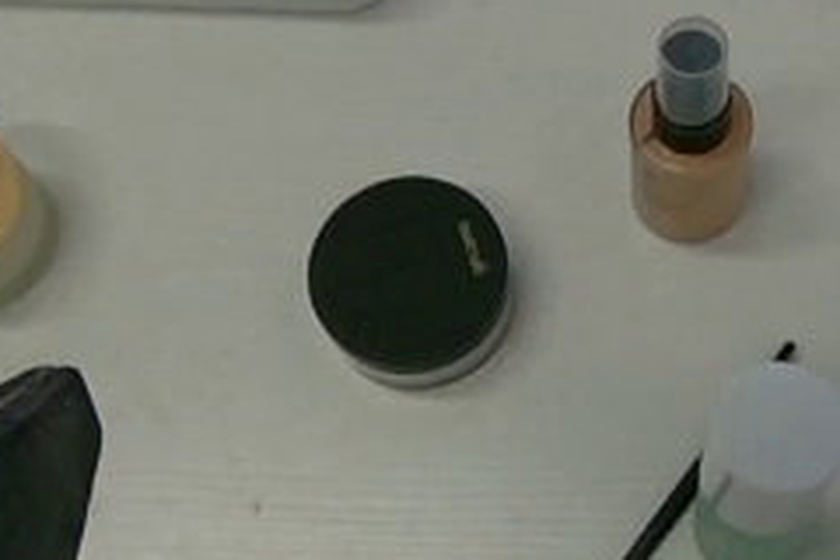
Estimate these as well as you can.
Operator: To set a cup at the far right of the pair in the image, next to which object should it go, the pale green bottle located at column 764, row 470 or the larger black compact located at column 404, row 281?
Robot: the pale green bottle
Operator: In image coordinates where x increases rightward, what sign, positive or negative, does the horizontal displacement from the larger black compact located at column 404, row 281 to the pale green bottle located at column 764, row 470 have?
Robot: positive
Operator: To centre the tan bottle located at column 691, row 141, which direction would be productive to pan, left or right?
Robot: right
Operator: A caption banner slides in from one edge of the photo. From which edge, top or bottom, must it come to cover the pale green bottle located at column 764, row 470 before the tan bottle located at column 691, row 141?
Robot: bottom
